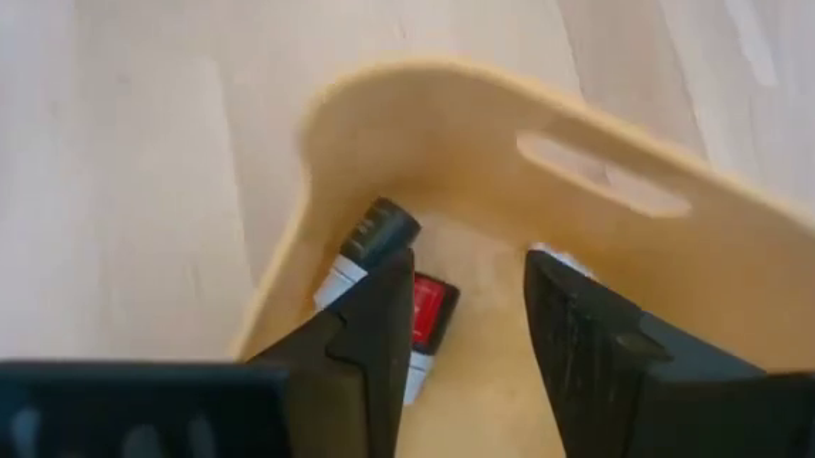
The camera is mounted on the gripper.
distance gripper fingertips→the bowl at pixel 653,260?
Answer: 7.0 cm
